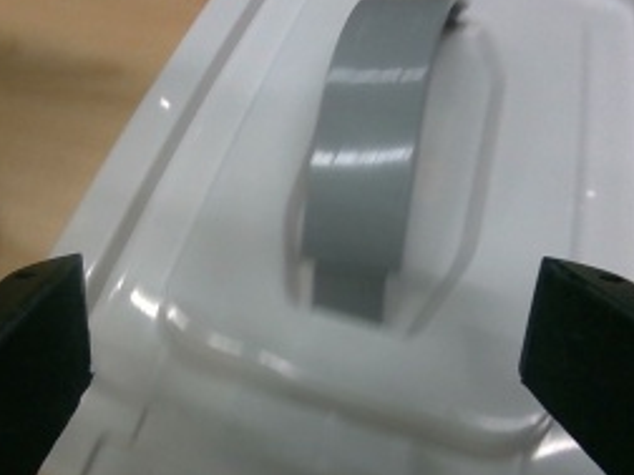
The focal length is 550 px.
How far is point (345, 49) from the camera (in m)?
0.14
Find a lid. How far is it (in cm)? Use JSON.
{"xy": [285, 405], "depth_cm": 13.6}
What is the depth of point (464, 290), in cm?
14.8
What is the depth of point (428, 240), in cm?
15.7
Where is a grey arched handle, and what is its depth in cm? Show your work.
Pixel: (368, 129)
Opposite edges: (316, 132), (416, 156)
Span in the image = √((416 − 316)² + (156 − 132)²) = 103 px
True span ≈ 2.5 cm
Depth = focal length × true span / span in the image = 550 × 2.5 / 103 = 13.3 cm
